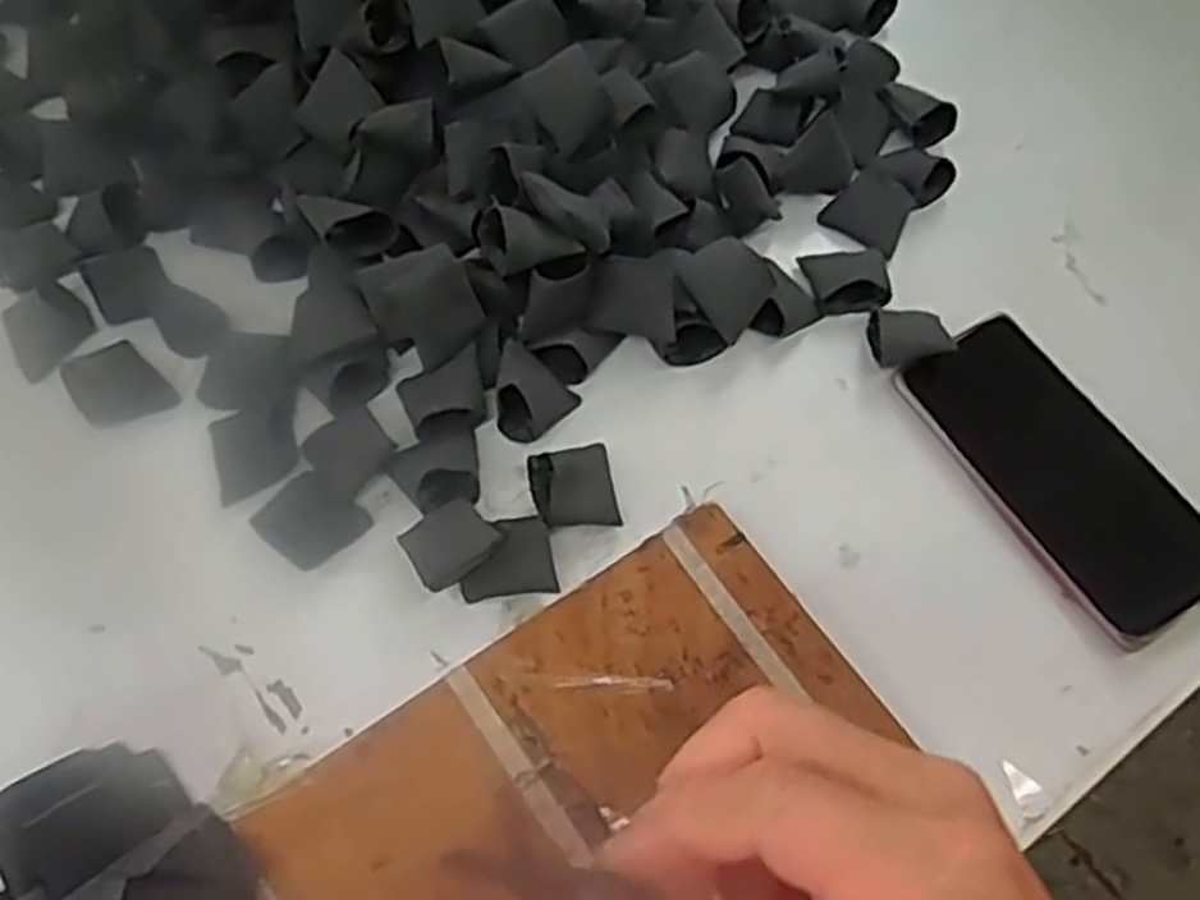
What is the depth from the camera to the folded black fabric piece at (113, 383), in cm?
46.4
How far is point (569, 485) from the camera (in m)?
0.436
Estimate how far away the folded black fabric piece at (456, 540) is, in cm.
41.9
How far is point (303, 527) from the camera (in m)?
0.439
